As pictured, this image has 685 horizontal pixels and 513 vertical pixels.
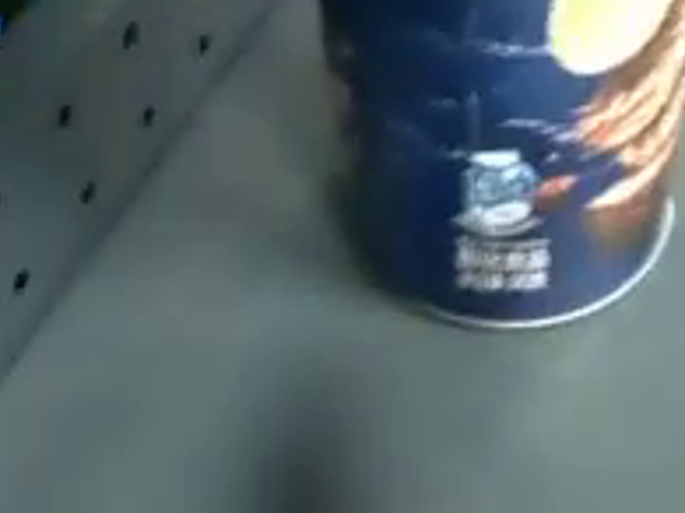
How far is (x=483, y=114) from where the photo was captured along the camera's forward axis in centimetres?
18.1

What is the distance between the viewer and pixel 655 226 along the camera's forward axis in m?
0.222

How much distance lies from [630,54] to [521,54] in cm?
1.8

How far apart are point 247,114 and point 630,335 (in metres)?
0.102

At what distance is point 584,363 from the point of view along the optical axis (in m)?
0.216

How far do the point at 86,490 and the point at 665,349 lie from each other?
4.23 inches

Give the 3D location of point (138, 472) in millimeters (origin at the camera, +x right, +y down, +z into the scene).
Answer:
(-37, 38, 208)

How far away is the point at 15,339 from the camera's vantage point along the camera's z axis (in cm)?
23.2

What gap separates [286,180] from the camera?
254 mm

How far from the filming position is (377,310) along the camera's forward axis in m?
0.228

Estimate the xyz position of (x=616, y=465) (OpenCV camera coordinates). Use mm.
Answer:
(46, 35, 203)

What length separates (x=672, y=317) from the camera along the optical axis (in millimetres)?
221

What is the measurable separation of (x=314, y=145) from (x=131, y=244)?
4.7 cm

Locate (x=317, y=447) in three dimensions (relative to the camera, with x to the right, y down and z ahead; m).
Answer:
(-0.005, 0.034, 0.209)

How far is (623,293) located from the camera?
225 millimetres

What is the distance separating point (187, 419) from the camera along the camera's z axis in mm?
215
